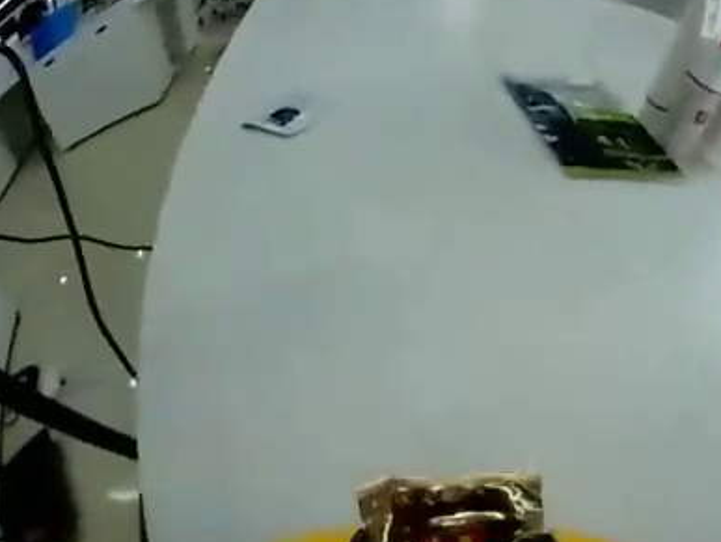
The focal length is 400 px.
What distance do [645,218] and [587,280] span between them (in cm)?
8.4

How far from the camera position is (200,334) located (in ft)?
0.648

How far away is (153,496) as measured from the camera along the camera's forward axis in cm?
15.0

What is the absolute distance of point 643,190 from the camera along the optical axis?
0.234 meters

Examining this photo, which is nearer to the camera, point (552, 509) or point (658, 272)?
point (552, 509)

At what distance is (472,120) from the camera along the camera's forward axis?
28.6 centimetres

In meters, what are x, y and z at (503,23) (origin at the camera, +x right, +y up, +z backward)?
(0.169, 0.363, -0.454)

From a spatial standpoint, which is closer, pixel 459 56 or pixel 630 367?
pixel 630 367

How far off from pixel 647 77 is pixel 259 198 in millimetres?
489

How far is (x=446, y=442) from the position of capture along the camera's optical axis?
5.93 inches

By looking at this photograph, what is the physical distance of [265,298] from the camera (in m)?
0.205

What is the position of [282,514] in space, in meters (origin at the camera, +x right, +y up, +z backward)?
(-0.038, -0.098, -0.141)

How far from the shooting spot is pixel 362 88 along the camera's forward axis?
1.079ft

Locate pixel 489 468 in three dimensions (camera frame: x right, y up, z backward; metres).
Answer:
(0.051, -0.081, -0.141)

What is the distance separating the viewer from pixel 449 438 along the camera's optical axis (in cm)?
15.1

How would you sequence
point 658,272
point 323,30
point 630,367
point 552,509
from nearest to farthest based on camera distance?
point 552,509, point 630,367, point 658,272, point 323,30

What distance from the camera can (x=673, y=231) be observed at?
0.688 ft

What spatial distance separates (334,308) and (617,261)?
6.47 inches

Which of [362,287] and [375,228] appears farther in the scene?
[375,228]

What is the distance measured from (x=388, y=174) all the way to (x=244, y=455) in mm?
184

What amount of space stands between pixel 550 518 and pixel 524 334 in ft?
0.290

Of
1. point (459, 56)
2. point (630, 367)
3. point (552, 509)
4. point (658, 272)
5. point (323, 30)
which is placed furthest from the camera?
point (323, 30)

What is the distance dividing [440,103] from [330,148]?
0.335 ft
